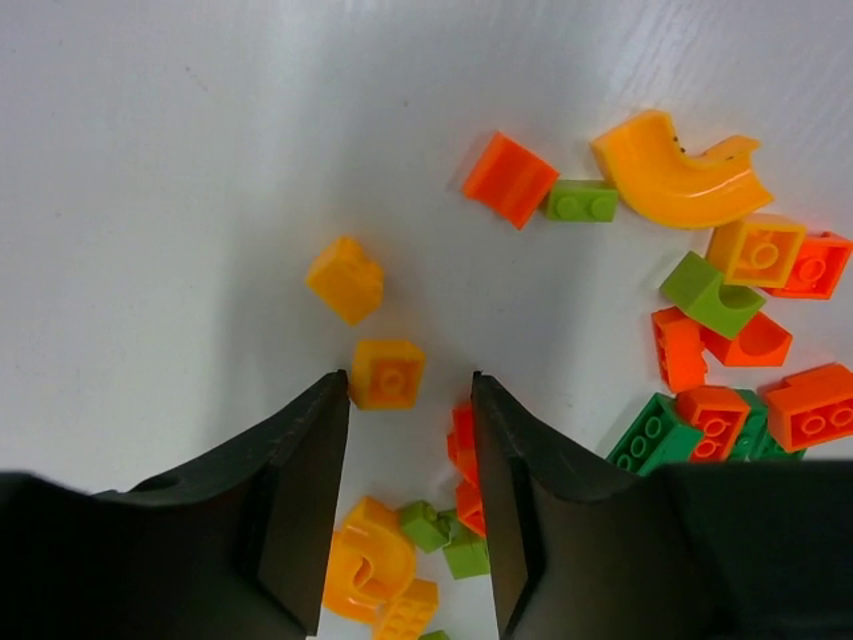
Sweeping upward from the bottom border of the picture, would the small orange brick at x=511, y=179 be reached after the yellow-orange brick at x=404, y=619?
Yes
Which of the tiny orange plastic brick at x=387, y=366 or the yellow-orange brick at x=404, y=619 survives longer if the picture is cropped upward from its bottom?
The tiny orange plastic brick
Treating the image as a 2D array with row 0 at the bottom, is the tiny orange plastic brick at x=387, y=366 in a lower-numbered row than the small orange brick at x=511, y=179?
Yes
